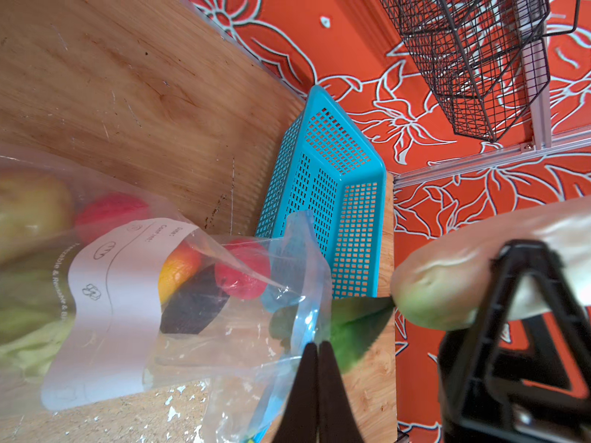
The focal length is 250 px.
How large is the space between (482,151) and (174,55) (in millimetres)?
788

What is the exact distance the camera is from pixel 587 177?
0.532m

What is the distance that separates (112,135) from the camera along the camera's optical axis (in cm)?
30.8

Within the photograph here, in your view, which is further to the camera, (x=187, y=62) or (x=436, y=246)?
(x=187, y=62)

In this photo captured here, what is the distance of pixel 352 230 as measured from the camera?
54.4 centimetres

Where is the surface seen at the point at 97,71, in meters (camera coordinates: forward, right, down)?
(0.304, -0.229, -0.164)

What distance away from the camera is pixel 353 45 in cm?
43.9

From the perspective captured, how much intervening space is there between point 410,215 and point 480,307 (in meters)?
0.787

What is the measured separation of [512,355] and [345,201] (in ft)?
1.494

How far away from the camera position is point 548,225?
111mm

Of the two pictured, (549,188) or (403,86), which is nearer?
(403,86)

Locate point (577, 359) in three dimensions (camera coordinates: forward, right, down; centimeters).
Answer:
(9.4, 11.5, 5.3)

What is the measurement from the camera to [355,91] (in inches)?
21.17

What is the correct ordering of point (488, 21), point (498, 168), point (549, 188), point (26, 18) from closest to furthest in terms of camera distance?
point (26, 18) → point (488, 21) → point (549, 188) → point (498, 168)

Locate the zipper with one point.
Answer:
(311, 324)

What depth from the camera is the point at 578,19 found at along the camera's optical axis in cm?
33.6

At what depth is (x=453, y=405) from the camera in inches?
4.03

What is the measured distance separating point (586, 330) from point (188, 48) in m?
0.493
